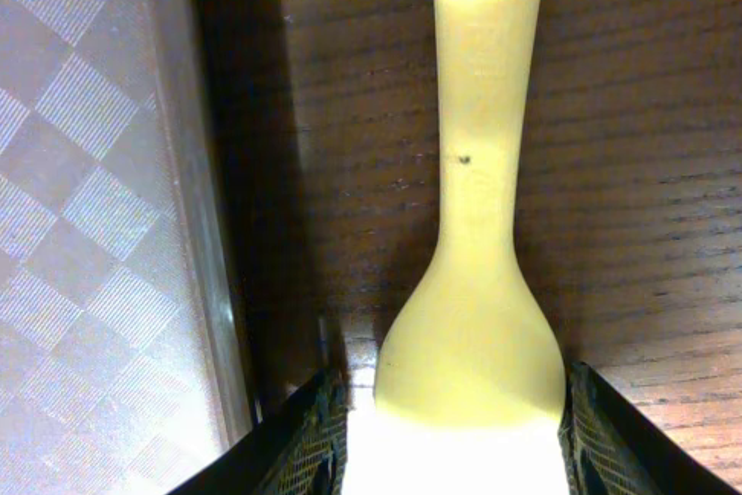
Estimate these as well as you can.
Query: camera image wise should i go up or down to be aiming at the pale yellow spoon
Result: up
